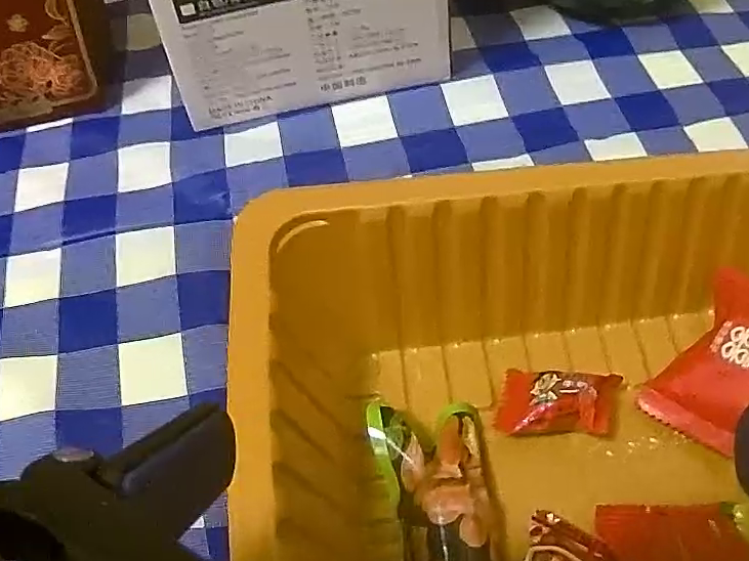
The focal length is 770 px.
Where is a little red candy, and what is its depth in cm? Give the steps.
Pixel: (558, 401)
Endpoints: (495, 402), (616, 405)
Span in pixels = sqrt((616 - 495)^2 + (405 - 402)^2) = 121 px
Actual span: about 4.4 cm
Distance = focal length * actual span / span in pixels = 770 * 4.4 / 121 = 28.0 cm
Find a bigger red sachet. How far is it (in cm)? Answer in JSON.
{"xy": [733, 360], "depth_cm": 26.2}
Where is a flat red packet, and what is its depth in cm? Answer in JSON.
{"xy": [666, 550], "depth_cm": 22.1}
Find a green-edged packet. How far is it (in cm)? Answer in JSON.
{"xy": [451, 499], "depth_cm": 22.5}
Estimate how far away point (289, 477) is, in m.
0.200
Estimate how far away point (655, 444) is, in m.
0.269
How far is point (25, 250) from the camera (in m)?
0.306
